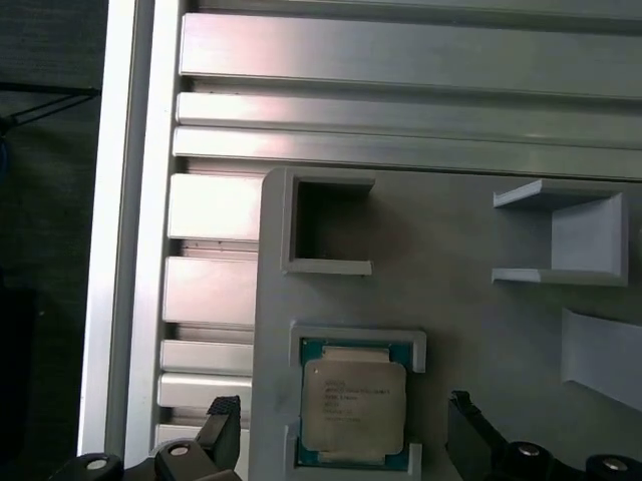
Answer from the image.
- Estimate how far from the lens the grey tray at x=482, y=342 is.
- About 18.0 cm.
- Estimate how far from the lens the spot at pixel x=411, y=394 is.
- About 17.9 cm.
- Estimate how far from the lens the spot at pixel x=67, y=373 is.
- About 102.6 cm.
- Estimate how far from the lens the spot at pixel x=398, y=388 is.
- About 16.6 cm.
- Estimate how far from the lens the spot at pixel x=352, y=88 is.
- About 19.4 cm.
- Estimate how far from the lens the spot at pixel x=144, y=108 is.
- About 19.5 cm.
